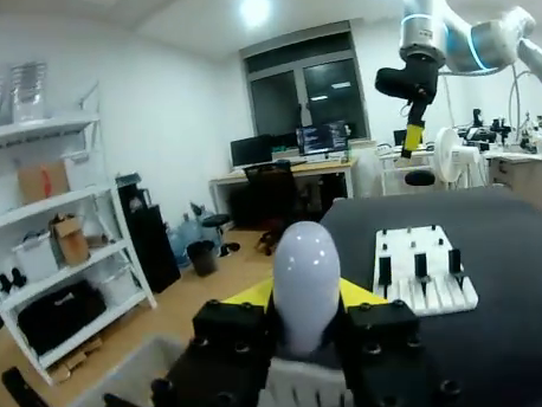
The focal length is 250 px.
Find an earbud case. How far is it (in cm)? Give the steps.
Location: (307, 265)
Edge pixels: (273, 289), (339, 289)
Apparent span = 339 - 273 = 66 px
Real span ≈ 2.4 cm
Depth = focal length * real span / apparent span = 250 * 2.4 / 66 = 9.1 cm
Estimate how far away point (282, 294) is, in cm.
8.5
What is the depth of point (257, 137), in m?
2.988
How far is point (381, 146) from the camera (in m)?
2.580
